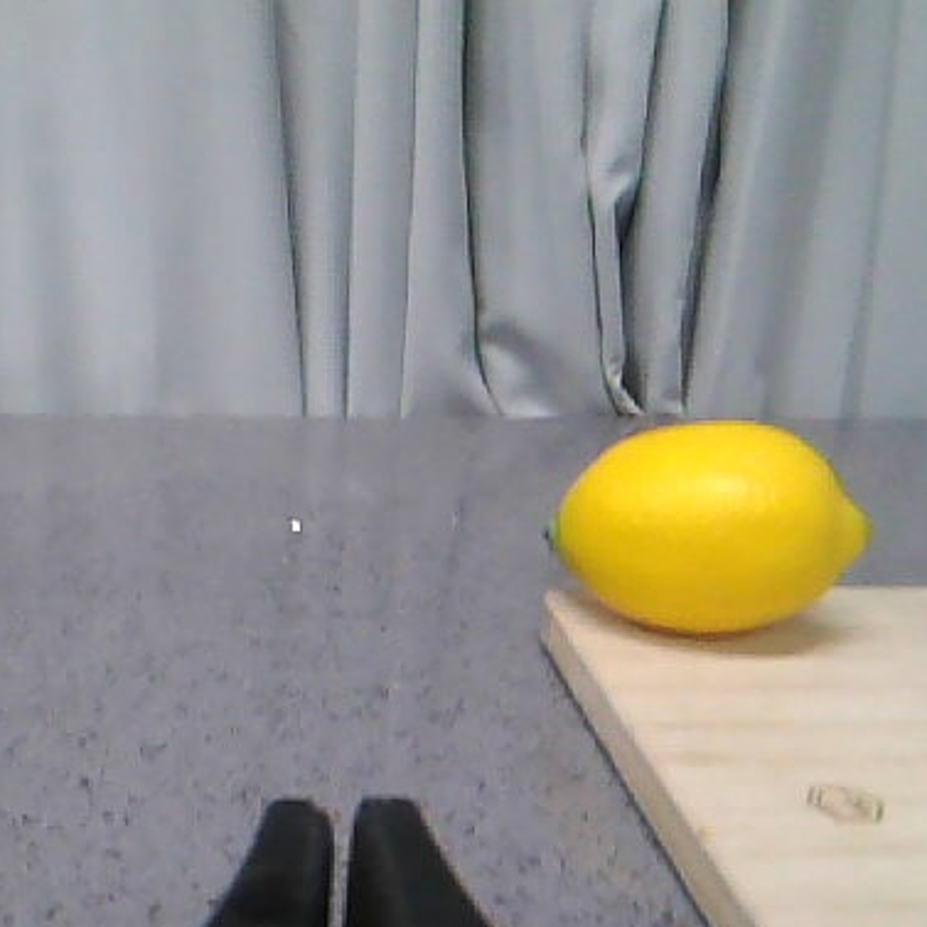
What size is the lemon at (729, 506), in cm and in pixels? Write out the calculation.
Real size ≈ 7.1 cm
Edges: (623, 613), (797, 439)
Size in the image = √((797 − 623)² + (613 − 439)²) = 246 px
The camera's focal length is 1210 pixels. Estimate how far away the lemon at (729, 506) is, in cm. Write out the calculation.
Distance from the camera = focal length × real size ÷ size in the image = 1210 × 7.1 ÷ 246 = 34.9 cm
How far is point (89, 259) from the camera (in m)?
0.68
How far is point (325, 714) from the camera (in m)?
0.36
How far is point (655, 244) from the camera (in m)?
0.69
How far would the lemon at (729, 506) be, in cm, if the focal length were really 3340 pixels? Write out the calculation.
Distance from the camera = focal length × real size ÷ size in the image = 3340 × 7.1 ÷ 246 = 96.4 cm
